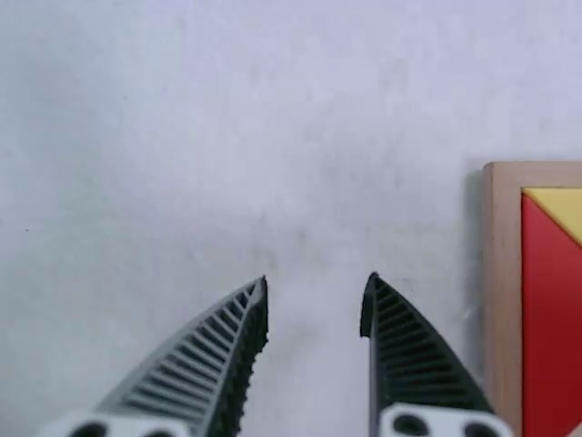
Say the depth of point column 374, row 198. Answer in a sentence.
The estimated depth of point column 374, row 198 from the camera is 15.3 cm.
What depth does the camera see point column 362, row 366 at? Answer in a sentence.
The camera is separated from point column 362, row 366 by 15.2 cm.
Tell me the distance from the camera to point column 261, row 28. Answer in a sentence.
From the lens, point column 261, row 28 is about 15.5 cm away.
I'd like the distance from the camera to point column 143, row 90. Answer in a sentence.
The camera's distance to point column 143, row 90 comes out to 15.9 cm.
